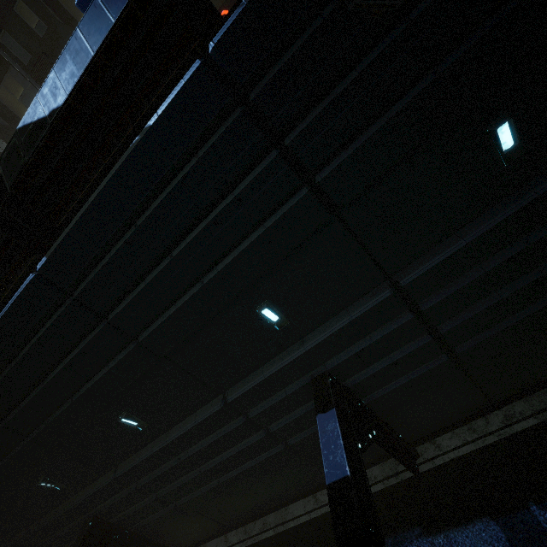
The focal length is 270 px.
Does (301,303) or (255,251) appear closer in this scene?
(255,251)

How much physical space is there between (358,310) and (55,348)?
804 centimetres

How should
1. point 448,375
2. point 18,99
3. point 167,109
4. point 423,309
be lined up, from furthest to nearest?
point 18,99, point 448,375, point 423,309, point 167,109

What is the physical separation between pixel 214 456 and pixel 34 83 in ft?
58.4

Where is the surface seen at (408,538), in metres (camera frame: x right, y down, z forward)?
(3.89, 7.59, 7.84)

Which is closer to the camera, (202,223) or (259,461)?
(202,223)

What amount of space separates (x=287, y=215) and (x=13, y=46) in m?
16.6

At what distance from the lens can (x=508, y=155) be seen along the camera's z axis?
17.6 feet

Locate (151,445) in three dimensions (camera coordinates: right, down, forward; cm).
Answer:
(-429, 607, 963)

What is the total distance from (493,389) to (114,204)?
37.2ft

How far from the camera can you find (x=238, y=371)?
7961 mm

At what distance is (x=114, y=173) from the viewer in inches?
210

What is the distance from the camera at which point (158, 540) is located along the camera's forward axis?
42.0ft

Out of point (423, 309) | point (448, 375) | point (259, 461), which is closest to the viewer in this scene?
point (423, 309)

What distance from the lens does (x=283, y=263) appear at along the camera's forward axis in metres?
6.42

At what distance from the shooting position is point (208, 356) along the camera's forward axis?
7.71 m

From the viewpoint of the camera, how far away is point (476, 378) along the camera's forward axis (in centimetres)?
804

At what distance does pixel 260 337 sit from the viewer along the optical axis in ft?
24.3

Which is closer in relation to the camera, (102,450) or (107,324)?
(107,324)

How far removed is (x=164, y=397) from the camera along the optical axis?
847cm

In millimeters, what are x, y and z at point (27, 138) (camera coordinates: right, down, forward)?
(-5159, -2844, 5742)

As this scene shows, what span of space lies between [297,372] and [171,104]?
6.88 metres

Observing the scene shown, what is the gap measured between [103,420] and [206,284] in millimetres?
6549
